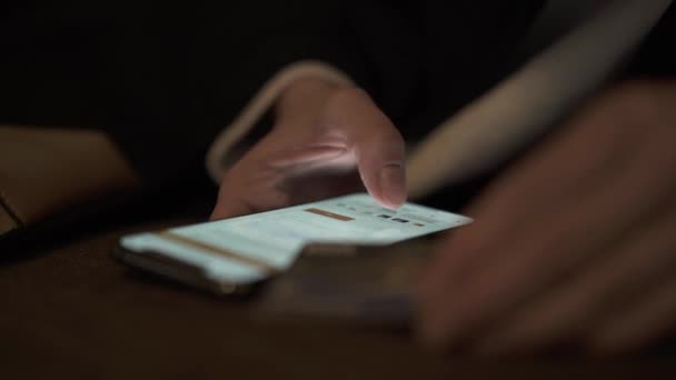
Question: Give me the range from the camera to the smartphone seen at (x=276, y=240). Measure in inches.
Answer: 13.8 inches.

